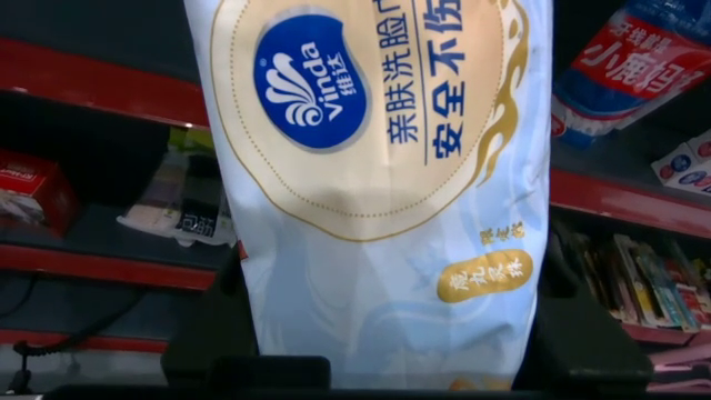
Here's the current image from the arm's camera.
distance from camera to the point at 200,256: 657 millimeters
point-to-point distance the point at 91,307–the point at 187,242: 496 millimeters
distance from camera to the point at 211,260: 660 millimeters
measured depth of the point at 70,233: 620 millimeters
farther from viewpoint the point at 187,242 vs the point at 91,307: the point at 91,307
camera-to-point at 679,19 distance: 336 millimeters
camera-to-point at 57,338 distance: 887 millimeters
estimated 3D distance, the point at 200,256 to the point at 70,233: 215 millimeters
